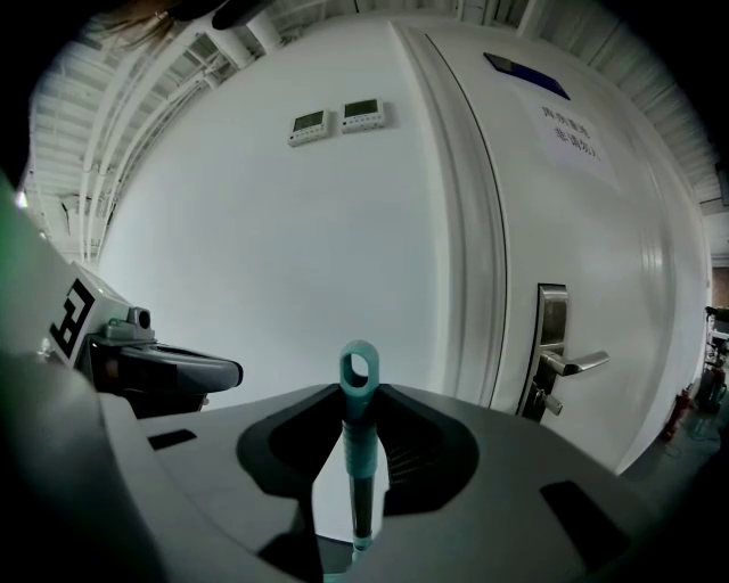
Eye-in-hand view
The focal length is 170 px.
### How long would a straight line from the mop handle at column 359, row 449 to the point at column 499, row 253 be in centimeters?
~30.7 cm

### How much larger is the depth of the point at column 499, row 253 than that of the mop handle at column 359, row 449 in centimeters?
~12.5 cm

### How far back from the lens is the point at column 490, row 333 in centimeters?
~23.2 cm

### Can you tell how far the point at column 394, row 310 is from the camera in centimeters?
~27.0 cm

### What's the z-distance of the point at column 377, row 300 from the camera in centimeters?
~27.4 cm

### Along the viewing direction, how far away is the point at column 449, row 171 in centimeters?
~21.3 cm

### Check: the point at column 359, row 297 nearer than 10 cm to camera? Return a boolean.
False

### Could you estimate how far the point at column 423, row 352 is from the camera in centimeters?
~26.5 cm

